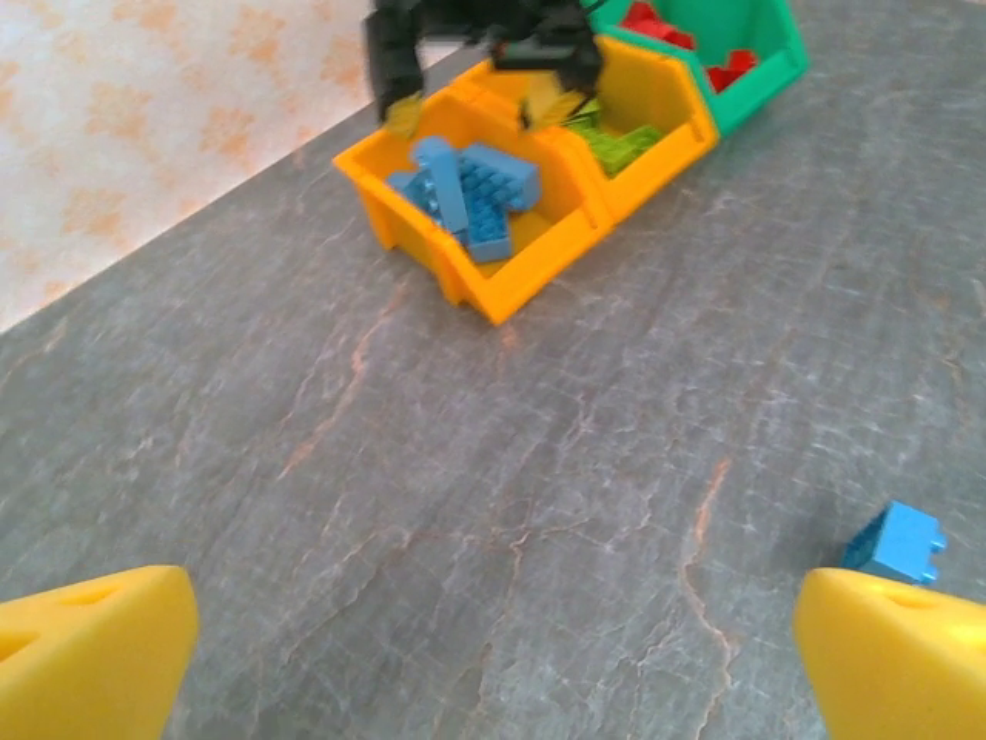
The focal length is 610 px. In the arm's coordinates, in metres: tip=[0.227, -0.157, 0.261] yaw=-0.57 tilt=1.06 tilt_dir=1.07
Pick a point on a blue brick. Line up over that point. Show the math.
Blue brick: at (895, 541)
Spot straight below the gripper: (565, 728)
Offset right in the picture ≈ 0.152 m
Offset up in the picture ≈ 0.064 m
Picture right, in the arm's axes = (cos(yaw), sin(yaw)) = (cos(-0.57), sin(-0.57)) = (0.842, -0.540)
Picture up, in the arm's axes = (-sin(yaw), cos(yaw)) = (0.540, 0.842)
Move = offset right × picture right + offset up × picture up = 0.152 × (0.842, -0.540) + 0.064 × (0.540, 0.842) = (0.163, -0.028) m
Goal = tip + move = (0.227, -0.157) + (0.163, -0.028) = (0.390, -0.185) m
Distance to move = √(0.163² + (-0.028)²) = 0.165 m
Lined up before moving (within 0.02 m)? 0.165 ≥ 0.02, so no
